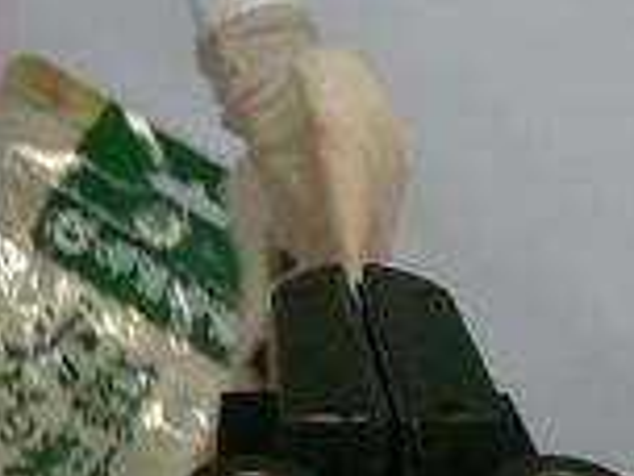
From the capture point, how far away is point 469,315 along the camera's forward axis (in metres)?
0.287

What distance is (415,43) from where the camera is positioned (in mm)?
364

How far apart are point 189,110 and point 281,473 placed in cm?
27.1

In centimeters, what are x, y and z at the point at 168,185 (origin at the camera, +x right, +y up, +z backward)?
(-4.2, 1.5, -25.9)

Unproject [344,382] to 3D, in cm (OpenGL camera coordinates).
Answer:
(0.2, -1.3, -8.1)

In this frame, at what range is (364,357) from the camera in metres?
0.086

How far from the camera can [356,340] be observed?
8.9 cm

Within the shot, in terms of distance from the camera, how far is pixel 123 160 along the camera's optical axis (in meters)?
0.258

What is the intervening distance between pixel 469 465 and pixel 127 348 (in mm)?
187

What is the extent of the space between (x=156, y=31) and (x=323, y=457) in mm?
303

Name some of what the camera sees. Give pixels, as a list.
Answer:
- cream spouted plastic pouch (323, 160)
- green label band (139, 235)

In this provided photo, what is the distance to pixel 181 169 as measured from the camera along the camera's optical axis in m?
0.259

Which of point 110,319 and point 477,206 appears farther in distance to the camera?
point 477,206

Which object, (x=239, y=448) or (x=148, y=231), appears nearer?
(x=239, y=448)

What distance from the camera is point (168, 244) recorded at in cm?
25.8

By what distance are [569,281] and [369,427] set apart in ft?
0.774

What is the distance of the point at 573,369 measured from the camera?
27.8cm

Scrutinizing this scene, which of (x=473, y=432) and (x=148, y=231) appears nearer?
(x=473, y=432)
